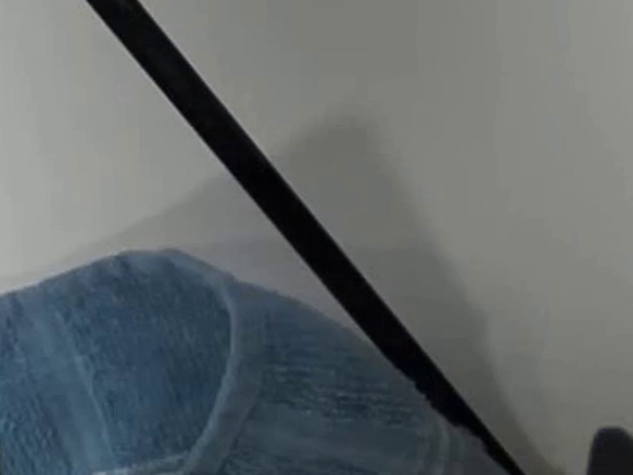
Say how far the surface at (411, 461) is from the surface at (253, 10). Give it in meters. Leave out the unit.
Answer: 0.111
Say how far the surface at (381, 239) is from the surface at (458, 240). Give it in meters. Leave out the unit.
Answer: 0.018
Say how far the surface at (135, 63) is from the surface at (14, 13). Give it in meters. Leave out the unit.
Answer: 0.030
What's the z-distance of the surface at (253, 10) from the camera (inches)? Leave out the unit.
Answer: 9.9
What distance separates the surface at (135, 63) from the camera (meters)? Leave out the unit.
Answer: 0.251
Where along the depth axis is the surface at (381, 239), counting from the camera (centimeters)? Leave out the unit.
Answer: 26.4
